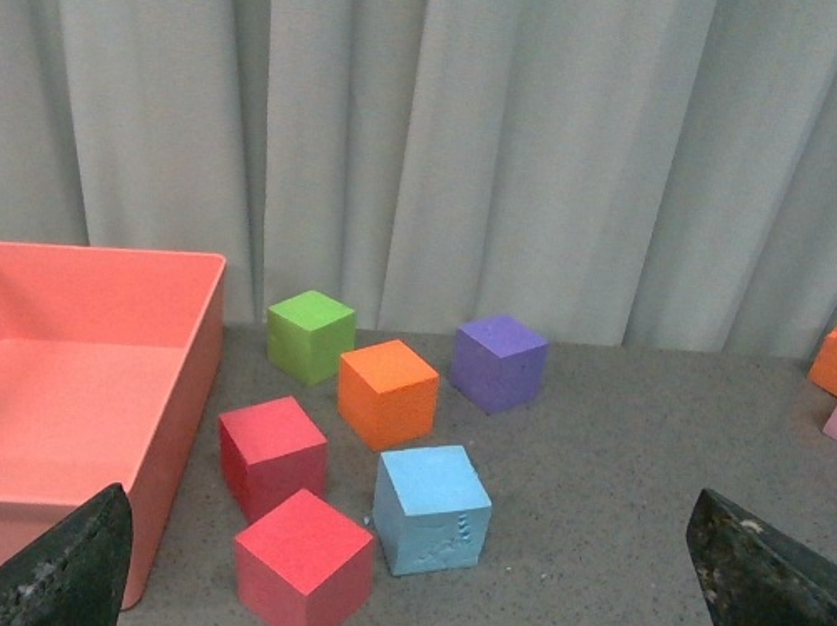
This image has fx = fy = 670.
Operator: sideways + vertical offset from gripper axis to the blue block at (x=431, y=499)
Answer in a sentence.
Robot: It's 1.9 inches to the right and 8.0 inches down in the gripper's frame.
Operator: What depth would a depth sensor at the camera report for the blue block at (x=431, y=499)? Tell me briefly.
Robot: Maybe 16.6 inches.
